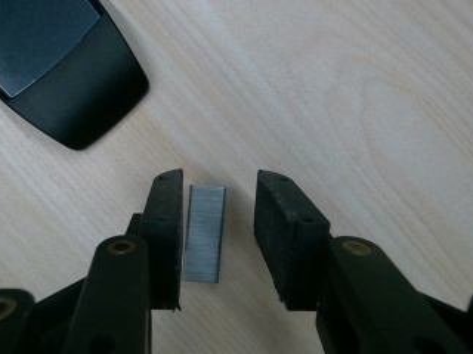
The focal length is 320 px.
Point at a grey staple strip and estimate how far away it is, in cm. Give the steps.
Location: (206, 210)
Edge pixels: (201, 280), (208, 186)
Size in pixels = sqrt((208 - 201)^2 + (280 - 186)^2) = 94 px
Real size: about 2.8 cm
Depth = focal length * real size / size in pixels = 320 * 2.8 / 94 = 9.5 cm
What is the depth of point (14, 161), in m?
0.12
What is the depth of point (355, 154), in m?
0.12
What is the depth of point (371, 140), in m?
0.12
